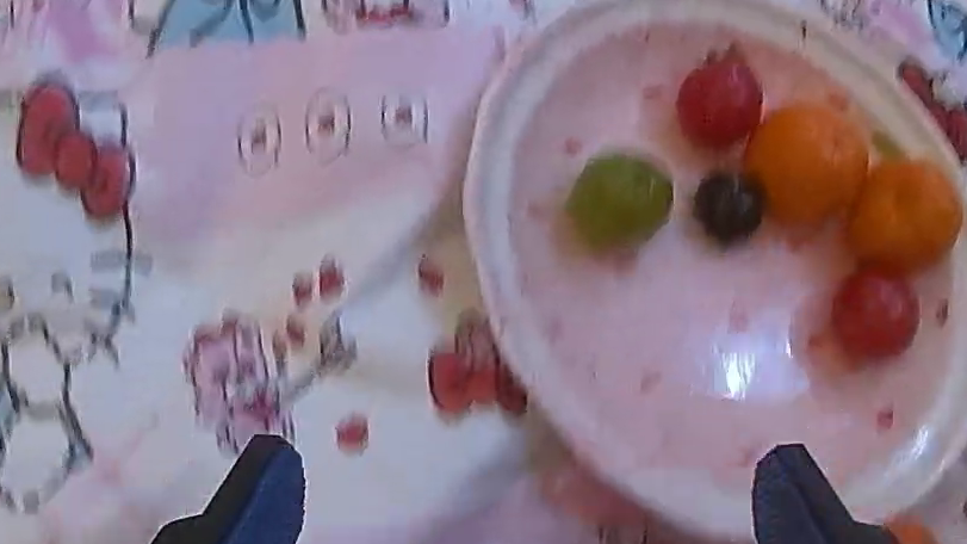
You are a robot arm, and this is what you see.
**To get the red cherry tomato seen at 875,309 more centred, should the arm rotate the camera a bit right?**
yes

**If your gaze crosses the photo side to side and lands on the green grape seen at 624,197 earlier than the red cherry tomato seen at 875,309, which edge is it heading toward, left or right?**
right

